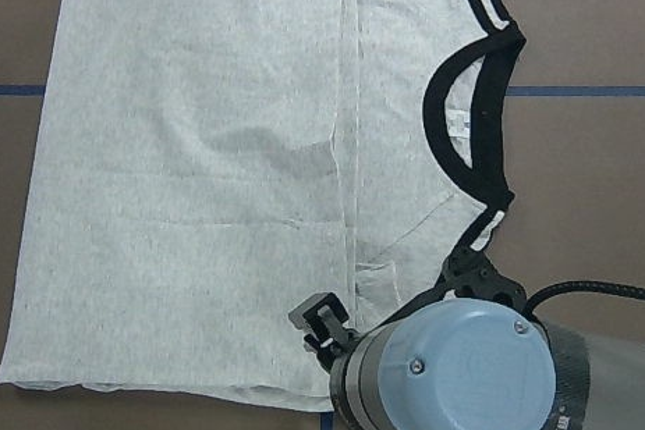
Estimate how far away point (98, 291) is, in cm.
82.4
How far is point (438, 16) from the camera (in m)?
0.924
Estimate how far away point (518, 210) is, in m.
0.858
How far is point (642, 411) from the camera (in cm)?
48.3
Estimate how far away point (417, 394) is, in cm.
45.0
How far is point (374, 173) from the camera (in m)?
0.869
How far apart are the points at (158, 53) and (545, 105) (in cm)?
36.1
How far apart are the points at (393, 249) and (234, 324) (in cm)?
15.1
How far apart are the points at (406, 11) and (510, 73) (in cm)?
11.7
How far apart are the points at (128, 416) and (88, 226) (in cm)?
17.0
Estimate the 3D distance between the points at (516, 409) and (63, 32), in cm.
63.6
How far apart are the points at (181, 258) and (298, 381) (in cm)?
14.9
